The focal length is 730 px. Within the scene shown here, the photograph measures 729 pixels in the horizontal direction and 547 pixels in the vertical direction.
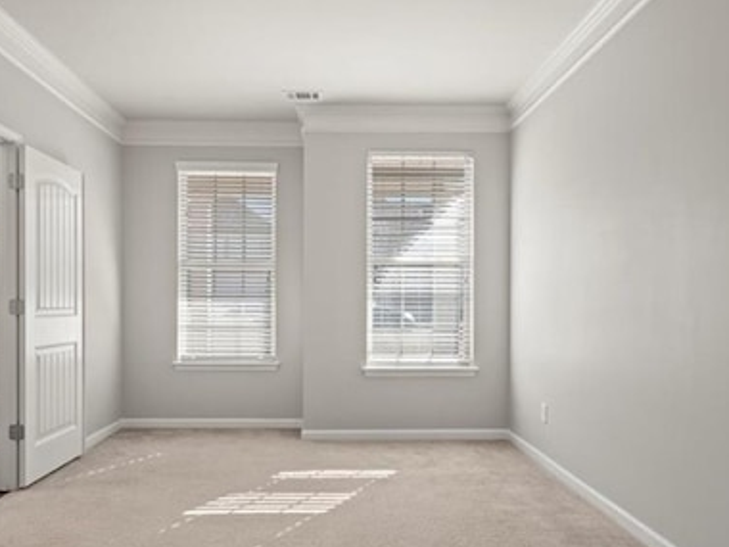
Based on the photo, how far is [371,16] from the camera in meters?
4.19

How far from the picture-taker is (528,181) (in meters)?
5.61

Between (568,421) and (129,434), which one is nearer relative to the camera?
(568,421)

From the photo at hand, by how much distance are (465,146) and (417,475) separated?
281 cm

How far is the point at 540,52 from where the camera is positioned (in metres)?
4.81

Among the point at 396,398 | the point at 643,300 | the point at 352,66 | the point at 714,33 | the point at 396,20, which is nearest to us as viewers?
the point at 714,33

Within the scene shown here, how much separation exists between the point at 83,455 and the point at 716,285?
447cm

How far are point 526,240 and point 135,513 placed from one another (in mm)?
3434

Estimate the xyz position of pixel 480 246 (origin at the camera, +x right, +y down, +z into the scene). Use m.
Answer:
(0.97, -0.22, 6.18)

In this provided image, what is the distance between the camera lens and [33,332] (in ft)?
14.7

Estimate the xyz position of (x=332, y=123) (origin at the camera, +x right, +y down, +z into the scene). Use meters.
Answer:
(-0.27, -1.24, 6.12)

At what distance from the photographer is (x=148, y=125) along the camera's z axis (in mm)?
6558

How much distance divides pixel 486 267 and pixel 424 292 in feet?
1.82

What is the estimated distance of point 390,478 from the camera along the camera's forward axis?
4.74m

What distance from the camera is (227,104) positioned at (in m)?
6.04

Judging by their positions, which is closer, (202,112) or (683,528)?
(683,528)

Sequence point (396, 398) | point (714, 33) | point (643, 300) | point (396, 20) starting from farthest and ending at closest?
point (396, 398) → point (396, 20) → point (643, 300) → point (714, 33)

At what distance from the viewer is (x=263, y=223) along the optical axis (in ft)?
22.0

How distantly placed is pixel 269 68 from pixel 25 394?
8.81ft

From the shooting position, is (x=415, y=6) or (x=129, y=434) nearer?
(x=415, y=6)

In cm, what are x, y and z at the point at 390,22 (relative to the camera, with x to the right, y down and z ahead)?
(15, -144, 428)

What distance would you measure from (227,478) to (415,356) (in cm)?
210

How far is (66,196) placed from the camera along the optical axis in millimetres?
5091
